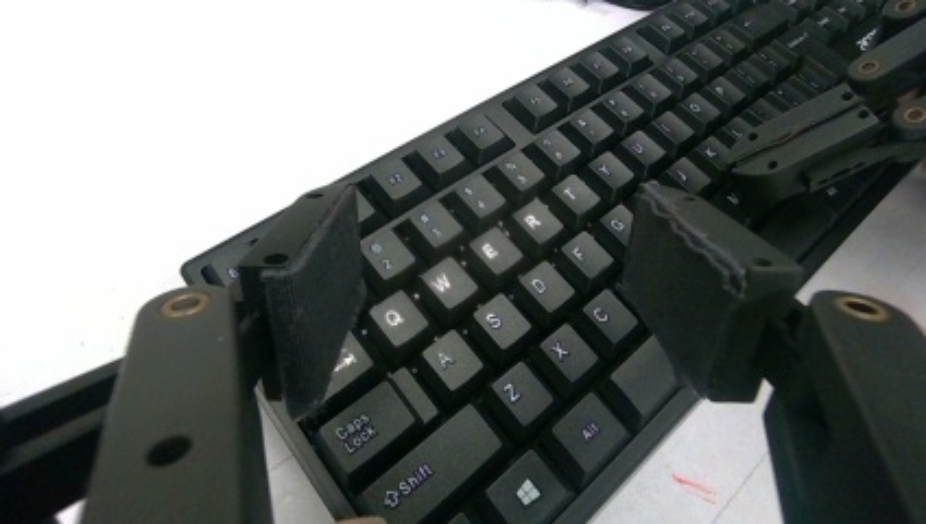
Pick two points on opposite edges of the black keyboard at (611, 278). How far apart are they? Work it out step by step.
Physical size ≈ 13.3 cm
Opposite edges: (511, 88), (683, 414)
Size in pixels = √((683 − 511)² + (414 − 88)²) = 369 px
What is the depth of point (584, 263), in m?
0.152
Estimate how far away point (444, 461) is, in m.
0.121
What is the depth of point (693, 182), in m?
0.173
